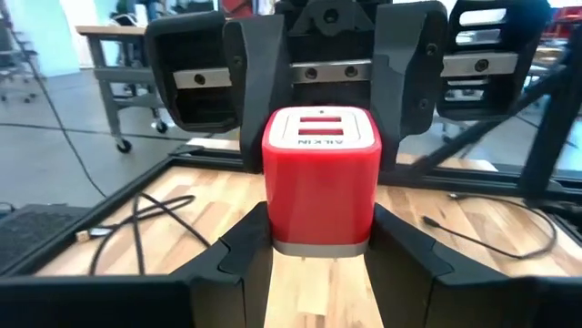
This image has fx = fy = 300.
grip width for the red charger block: 30 millimetres
the red charger block overall length: 47 millimetres
distance from camera to the red charger block: 77 millimetres
